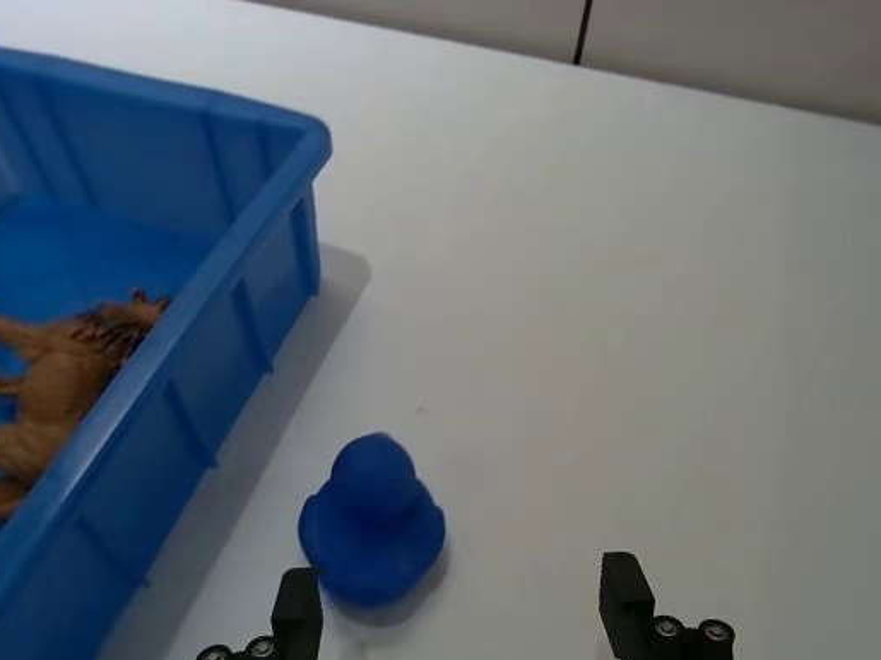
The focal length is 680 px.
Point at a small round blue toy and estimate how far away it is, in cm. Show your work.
Location: (372, 529)
Edge pixels: (334, 465), (408, 593)
Apparent size = √((408 - 334)² + (593 - 465)²) = 148 px
Physical size ≈ 4.7 cm
Depth = focal length × physical size / apparent size = 680 × 4.7 / 148 = 21.6 cm
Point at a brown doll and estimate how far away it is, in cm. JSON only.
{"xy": [76, 354], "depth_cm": 23.4}
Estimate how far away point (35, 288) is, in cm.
29.4
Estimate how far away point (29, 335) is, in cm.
23.9
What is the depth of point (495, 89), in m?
0.411
